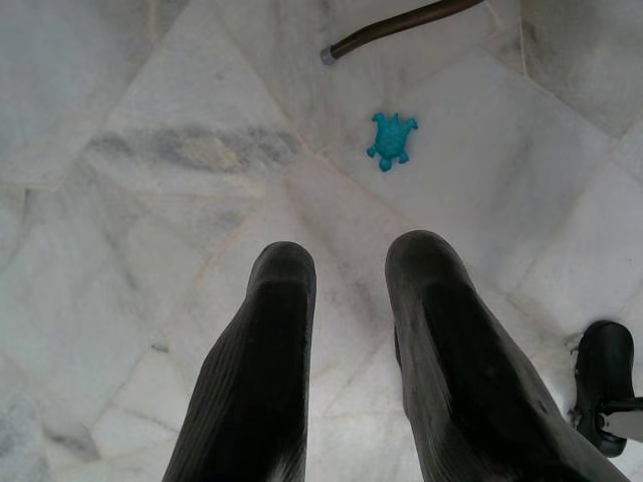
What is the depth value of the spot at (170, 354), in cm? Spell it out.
Seventy-two centimetres

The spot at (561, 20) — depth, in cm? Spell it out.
Sixty-five centimetres

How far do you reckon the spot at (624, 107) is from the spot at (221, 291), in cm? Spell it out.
Seventy-one centimetres

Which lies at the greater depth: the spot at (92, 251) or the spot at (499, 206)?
The spot at (92, 251)

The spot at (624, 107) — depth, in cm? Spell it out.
Sixty-three centimetres

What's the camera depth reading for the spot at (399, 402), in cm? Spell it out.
Sixty-six centimetres

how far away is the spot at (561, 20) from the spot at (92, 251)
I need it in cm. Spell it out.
Eighty-nine centimetres

